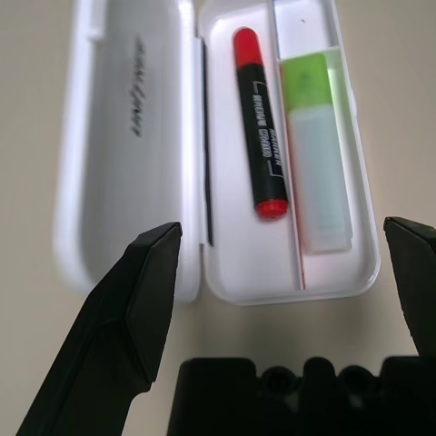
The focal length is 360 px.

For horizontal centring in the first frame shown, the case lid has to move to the right.
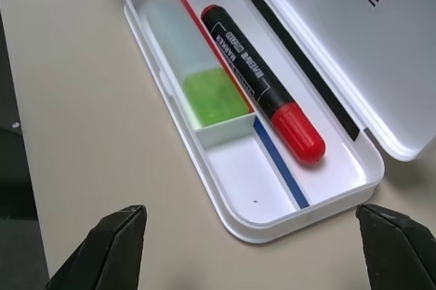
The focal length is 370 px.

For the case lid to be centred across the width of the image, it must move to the left.
